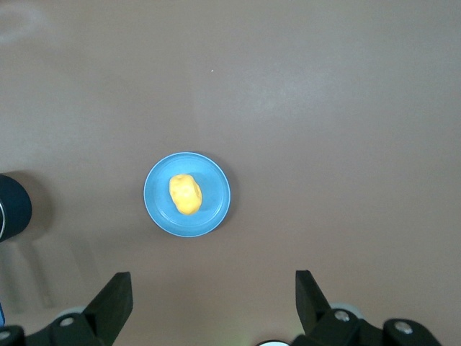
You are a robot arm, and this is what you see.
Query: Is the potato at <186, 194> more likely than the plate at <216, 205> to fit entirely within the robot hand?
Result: Yes
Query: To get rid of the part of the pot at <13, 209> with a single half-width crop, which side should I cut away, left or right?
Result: Left
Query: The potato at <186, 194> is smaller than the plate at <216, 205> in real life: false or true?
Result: True
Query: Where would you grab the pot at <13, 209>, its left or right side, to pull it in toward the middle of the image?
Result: Right
